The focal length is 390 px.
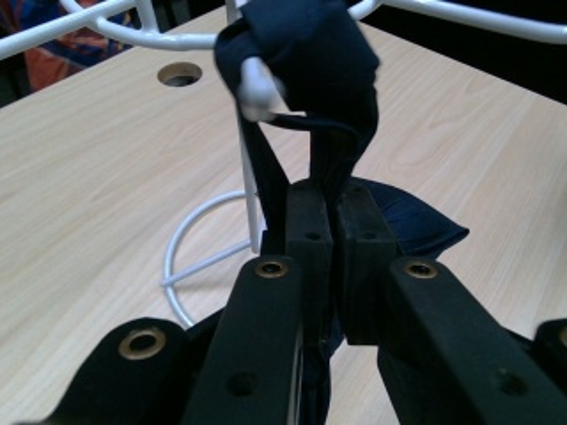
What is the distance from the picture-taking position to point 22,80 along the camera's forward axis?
130.4cm

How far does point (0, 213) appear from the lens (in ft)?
1.024

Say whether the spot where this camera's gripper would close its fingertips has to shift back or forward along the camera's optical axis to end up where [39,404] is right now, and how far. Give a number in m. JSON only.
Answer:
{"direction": "forward", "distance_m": 0.117}

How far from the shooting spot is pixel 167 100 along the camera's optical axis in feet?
1.336

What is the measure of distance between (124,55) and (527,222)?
0.460 metres

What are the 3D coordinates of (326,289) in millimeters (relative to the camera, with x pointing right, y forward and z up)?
(10, 86, -17)

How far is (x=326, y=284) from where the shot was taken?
0.085 metres

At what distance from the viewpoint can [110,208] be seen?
0.317 m

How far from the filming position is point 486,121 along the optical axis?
0.399 meters

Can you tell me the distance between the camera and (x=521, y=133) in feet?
1.275

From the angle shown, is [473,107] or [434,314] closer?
[434,314]

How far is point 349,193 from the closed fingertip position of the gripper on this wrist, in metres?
0.009

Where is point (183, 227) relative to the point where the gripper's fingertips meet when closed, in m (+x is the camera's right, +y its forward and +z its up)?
(-0.091, 0.190, -0.010)

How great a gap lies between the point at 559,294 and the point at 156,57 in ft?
1.524

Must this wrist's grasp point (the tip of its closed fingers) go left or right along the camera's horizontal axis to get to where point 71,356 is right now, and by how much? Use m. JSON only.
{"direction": "left", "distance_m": 0.147}

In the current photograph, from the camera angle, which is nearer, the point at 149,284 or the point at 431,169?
the point at 149,284

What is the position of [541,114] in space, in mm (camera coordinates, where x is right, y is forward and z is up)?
(283, 409, 108)

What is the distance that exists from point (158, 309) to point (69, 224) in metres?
0.109

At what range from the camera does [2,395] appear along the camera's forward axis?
0.231m

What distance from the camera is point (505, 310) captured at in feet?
0.878

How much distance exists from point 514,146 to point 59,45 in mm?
893

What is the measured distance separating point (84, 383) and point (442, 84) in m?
0.471

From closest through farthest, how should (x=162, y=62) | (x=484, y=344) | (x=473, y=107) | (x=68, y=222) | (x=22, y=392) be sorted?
(x=484, y=344) < (x=22, y=392) < (x=68, y=222) < (x=473, y=107) < (x=162, y=62)

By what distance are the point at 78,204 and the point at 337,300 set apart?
292mm

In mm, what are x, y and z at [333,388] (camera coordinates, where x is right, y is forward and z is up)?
(31, 234, -108)

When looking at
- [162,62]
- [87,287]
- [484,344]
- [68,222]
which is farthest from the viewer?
[162,62]

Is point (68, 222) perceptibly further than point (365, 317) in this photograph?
Yes
